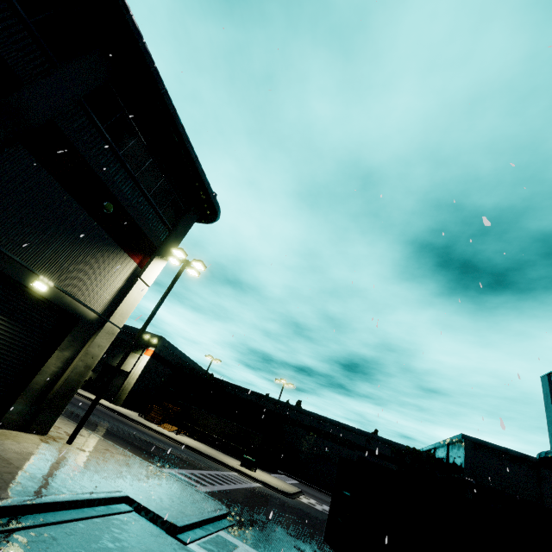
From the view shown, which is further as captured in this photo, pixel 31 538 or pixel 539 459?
pixel 539 459

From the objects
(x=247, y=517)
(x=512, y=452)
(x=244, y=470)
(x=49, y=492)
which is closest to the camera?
(x=49, y=492)

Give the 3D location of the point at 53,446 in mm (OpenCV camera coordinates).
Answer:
(-8400, 6418, 10398)

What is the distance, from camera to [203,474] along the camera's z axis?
60.9 feet

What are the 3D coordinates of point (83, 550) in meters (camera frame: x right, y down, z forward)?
(-4.01, 5.72, 5.74)

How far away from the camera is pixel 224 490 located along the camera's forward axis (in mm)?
16734

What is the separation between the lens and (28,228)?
9695mm

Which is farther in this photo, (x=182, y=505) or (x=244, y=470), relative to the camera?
(x=244, y=470)

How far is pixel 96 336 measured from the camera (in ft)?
41.3

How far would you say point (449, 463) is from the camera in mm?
52469

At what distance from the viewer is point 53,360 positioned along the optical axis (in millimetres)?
11219

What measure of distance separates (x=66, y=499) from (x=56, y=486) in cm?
89

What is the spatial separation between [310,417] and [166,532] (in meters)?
50.2

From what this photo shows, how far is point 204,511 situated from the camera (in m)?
10.5

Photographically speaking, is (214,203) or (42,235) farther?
(214,203)

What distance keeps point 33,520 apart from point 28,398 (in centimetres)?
644

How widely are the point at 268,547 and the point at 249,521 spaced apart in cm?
259

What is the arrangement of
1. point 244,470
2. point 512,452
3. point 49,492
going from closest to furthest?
point 49,492, point 244,470, point 512,452

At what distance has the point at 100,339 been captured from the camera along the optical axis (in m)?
12.8

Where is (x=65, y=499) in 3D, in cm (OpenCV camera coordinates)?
(-517, 552, 680)

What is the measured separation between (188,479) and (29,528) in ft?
38.7

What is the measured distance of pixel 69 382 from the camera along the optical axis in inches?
464

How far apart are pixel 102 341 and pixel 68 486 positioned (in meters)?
6.35
